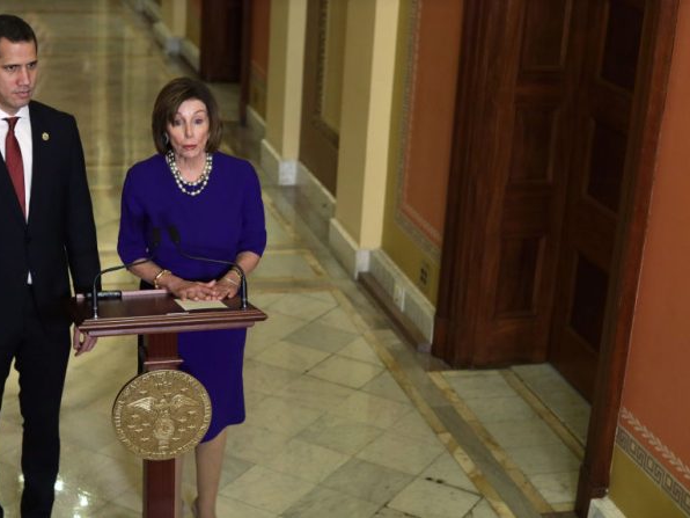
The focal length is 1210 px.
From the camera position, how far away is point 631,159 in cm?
433

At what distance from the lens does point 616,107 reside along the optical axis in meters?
5.57

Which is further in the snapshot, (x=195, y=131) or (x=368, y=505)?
(x=368, y=505)

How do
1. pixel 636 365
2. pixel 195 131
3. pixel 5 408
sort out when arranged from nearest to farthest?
pixel 195 131 → pixel 636 365 → pixel 5 408

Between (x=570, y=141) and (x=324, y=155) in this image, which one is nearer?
(x=570, y=141)

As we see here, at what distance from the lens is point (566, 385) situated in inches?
241

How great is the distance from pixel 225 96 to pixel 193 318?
9.23 meters

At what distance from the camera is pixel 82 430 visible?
5326 mm

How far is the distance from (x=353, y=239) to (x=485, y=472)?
2.63 meters

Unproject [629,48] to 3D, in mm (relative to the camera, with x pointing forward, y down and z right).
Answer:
(5469, -949, 1280)

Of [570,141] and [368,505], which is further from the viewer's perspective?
[570,141]

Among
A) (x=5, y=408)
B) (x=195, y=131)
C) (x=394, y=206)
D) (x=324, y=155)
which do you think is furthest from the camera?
(x=324, y=155)

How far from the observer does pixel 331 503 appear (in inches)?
191

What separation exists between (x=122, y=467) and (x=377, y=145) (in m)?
2.89

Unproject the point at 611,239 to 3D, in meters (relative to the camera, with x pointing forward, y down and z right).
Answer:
(5.62, -0.09, 1.24)

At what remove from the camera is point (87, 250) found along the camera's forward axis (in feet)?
13.1

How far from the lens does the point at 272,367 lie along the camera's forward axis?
20.1 feet

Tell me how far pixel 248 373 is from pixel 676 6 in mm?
2889

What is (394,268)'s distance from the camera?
7083 mm

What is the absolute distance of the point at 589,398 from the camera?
5.94 metres

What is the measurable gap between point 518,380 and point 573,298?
19.8 inches

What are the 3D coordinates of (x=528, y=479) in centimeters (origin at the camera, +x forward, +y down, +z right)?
(516, 94, 78)

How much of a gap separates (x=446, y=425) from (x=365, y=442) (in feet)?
1.42
